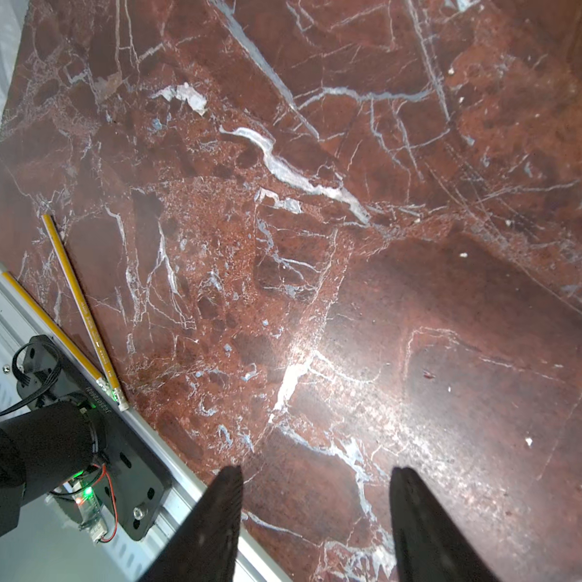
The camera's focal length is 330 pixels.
The yellow pencil at pixel (x=49, y=221), left of the hand or right of it?
left
How much reach is still needed along the approach axis to get level with the yellow pencil at pixel (x=49, y=221)?
23.9 centimetres
Give the up/down error between the gripper's forward axis and the yellow pencil at pixel (x=49, y=221), measured in the wrist camera view.
up: 0.6 centimetres
